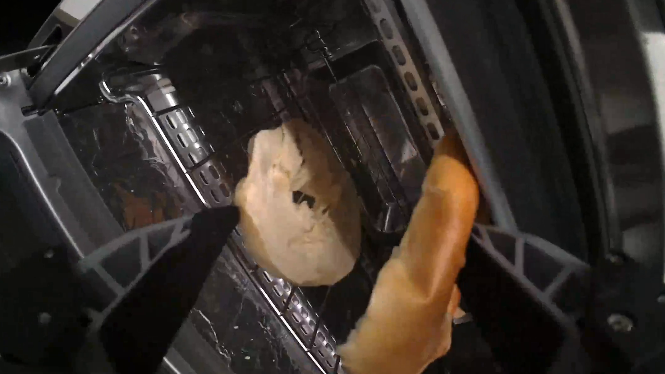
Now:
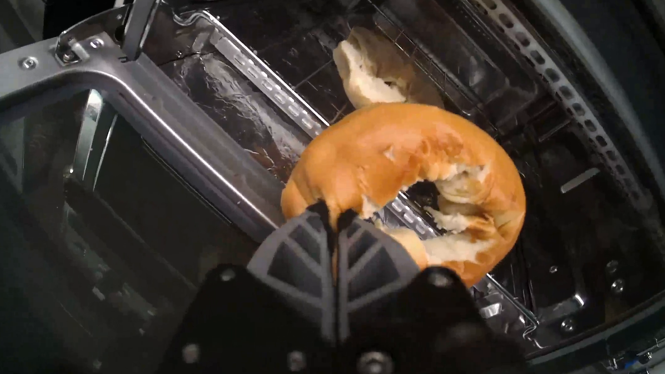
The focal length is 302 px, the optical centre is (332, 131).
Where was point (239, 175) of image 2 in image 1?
hidden
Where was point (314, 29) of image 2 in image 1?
[266, 84]
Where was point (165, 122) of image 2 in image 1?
[58, 213]
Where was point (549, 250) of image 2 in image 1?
out of view
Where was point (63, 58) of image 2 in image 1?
out of view
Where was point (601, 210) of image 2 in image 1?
[484, 355]
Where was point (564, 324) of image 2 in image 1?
out of view
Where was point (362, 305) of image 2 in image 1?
on the gripper
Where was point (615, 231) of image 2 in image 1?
out of view
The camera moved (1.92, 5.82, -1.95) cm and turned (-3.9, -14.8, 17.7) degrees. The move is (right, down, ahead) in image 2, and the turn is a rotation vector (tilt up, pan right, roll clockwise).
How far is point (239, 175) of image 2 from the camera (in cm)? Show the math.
In image 1: hidden, so can't triangulate
Depth by eye ≈ 16.0 cm
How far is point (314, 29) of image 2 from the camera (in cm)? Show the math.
In image 1: (266, 84)
Lens distortion: small
Without the rotation = (266, 84) rotated by (3.9, 14.8, -17.7) degrees = (330, 75)
Disparity in y = 75 - 29 = 46 px
Pixels from centre = 75 - 131 = -56 px
Depth = (focal length × move down - pixels from centre × move ahead) / disparity = (302 × 5.82 - (-56) × (-1.95)) / 46 = (1757.64 - 109.2) / 46 = 1648.44 / 46 = 35.8 cm
